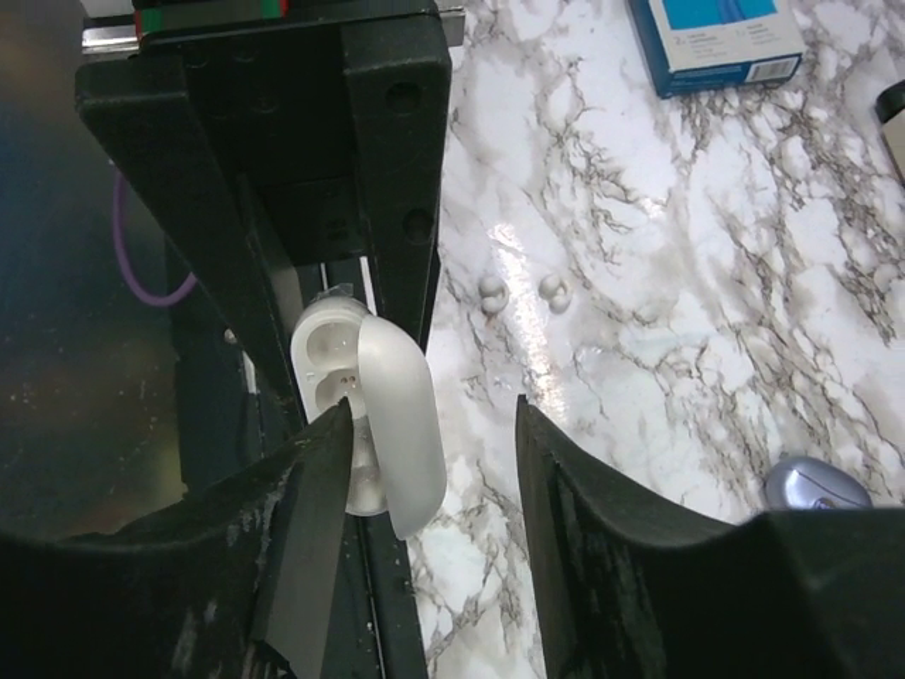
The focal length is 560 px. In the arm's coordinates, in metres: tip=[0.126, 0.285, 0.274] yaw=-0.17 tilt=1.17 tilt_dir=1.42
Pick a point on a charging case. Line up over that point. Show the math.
Charging case: at (365, 371)
Where the gripper would land: (433, 415)
Gap right in the picture ≈ -0.015 m
Gap up in the picture ≈ 0.009 m
Picture right, in the arm's axes = (cos(yaw), sin(yaw)) = (cos(-0.17), sin(-0.17)) = (0.986, -0.169)
Picture up, in the arm's axes = (-sin(yaw), cos(yaw)) = (0.169, 0.986)
Move = gap right * picture right + gap up * picture up = -0.015 * (0.986, -0.169) + 0.009 * (0.169, 0.986) = (-0.013, 0.011) m
Target = tip + move = (0.126, 0.285) + (-0.013, 0.011) = (0.113, 0.296) m
Length of the move = sqrt((-0.013)^2 + 0.011^2) = 0.017 m
Lined up before the move (within 0.02 m)? 0.017 < 0.02, so yes
